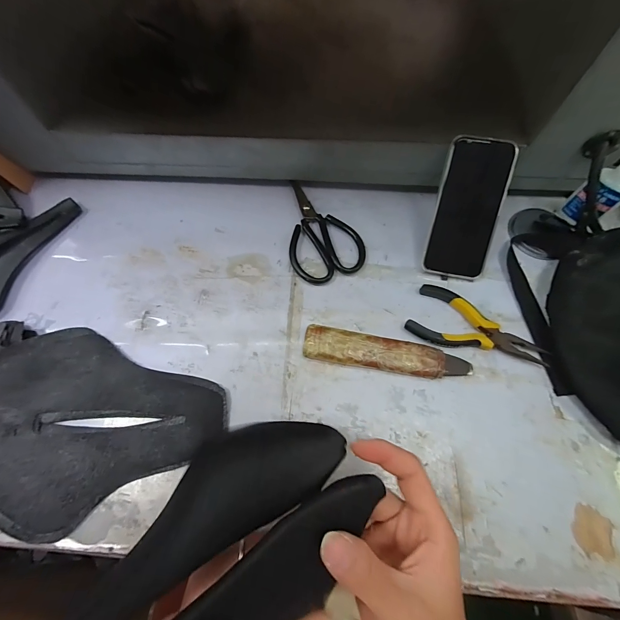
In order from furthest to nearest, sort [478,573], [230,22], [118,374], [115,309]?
[230,22] > [115,309] > [118,374] > [478,573]

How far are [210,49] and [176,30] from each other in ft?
0.222

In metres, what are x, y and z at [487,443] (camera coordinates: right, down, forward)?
(0.187, 0.142, 0.349)

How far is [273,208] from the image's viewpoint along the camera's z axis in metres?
0.455

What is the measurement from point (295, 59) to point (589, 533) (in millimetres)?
660

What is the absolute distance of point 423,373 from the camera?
36.4cm

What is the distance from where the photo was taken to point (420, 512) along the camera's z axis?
0.221 m

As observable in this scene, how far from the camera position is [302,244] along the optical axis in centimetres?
43.8

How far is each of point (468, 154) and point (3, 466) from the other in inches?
24.52

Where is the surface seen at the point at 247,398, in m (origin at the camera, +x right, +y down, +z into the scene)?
(-0.073, 0.102, 0.367)

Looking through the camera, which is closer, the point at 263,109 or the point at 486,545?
the point at 486,545

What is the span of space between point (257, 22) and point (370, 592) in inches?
27.61

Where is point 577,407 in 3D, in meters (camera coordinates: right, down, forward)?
(0.291, 0.106, 0.362)

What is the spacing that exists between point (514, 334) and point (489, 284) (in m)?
0.069

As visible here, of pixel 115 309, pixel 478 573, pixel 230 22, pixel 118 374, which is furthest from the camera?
pixel 230 22

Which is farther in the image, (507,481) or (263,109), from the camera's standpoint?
(263,109)

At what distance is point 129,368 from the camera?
0.368m

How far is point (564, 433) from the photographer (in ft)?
1.164

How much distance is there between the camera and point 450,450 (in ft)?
1.126

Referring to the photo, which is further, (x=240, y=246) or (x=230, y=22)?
(x=230, y=22)

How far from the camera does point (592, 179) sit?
395mm

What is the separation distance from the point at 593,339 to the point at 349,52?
0.485m

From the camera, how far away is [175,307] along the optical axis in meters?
0.407
